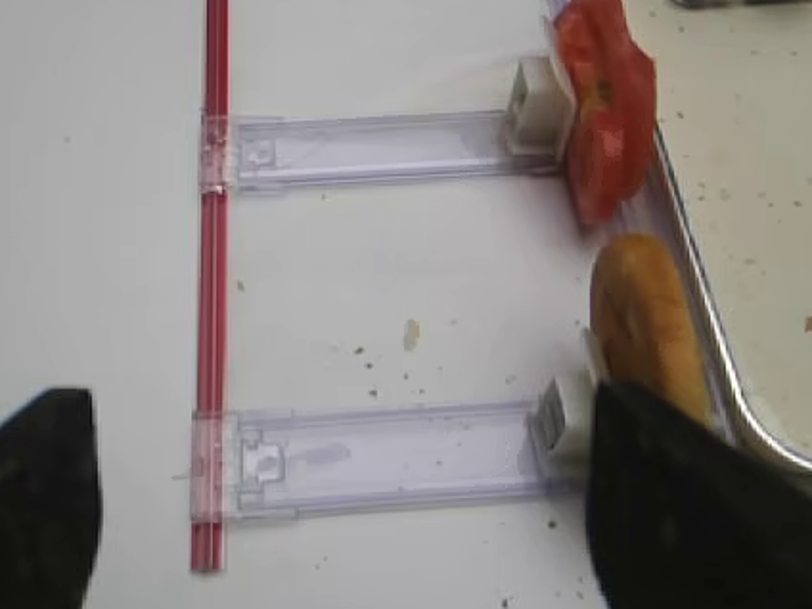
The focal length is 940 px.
Q: can u tell if the tray near 786,96 is left or right of gripper
Answer in JSON.
A: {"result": "right"}
Q: How far forward must the end effector still travel before its fingertips come level with the tray near 786,96 in cm? Answer in JSON.
A: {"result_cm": 30.8}
